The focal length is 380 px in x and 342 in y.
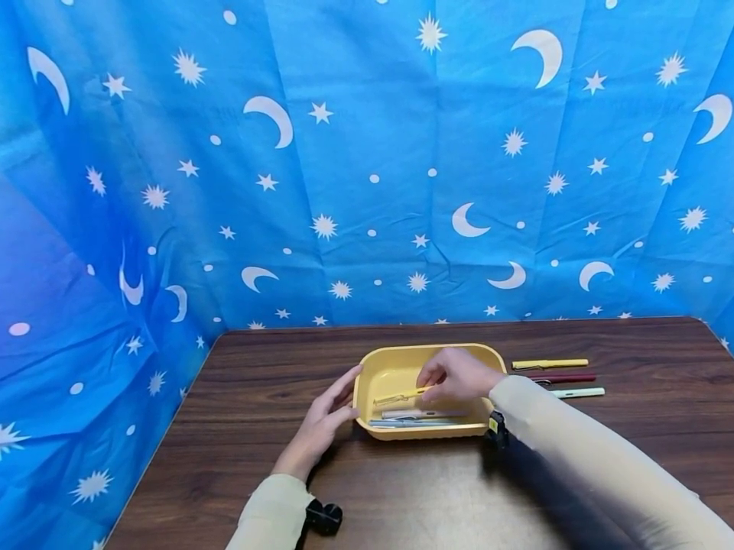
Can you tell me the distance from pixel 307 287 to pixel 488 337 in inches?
14.45

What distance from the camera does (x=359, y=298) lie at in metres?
0.742

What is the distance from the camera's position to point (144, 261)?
0.633 meters

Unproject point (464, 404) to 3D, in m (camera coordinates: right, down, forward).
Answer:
(0.162, 0.239, 0.608)

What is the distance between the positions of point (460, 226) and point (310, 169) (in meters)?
0.257

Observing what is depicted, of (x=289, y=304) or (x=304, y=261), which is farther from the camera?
(x=289, y=304)

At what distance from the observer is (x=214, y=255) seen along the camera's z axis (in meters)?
0.717

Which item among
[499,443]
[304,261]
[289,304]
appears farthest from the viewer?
[289,304]

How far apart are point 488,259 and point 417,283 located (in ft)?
0.468

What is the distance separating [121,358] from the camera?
1.779 feet

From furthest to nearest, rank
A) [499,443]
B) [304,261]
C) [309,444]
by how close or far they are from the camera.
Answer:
1. [304,261]
2. [309,444]
3. [499,443]

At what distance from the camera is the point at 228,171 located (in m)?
0.606

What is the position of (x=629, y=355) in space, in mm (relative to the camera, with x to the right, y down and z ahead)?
(483, 168, 628)

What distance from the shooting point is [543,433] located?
401 millimetres

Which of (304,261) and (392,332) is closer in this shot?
(304,261)

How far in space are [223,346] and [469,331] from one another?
1.605 feet

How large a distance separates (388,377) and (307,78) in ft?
1.676

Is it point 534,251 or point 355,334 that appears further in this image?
point 355,334

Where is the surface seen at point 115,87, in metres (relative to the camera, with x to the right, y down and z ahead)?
(-0.308, -0.261, 0.529)

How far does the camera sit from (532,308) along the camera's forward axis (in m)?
0.713

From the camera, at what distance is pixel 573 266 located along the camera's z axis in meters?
0.644

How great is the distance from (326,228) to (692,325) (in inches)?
29.21

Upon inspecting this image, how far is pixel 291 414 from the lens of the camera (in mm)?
660
